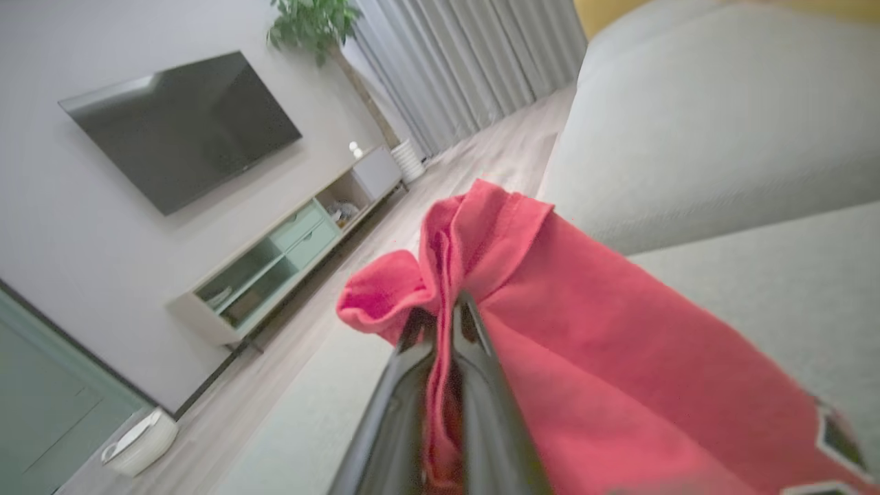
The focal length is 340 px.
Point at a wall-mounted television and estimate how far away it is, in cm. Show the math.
Position in the image: (181, 124)
Opposite edges: (153, 74), (219, 185)
Size in pixels = sqrt((219 - 153)^2 + (185 - 74)^2) = 129 px
Actual size: about 73.6 cm
Distance = focal length * actual size / size in pixels = 340 * 73.6 / 129 = 194.0 cm
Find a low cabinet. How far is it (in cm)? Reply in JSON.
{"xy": [288, 255], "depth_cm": 211.4}
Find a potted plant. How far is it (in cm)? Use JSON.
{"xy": [313, 21], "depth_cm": 273.9}
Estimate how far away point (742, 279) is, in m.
0.25
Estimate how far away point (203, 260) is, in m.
2.01
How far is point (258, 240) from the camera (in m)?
1.98
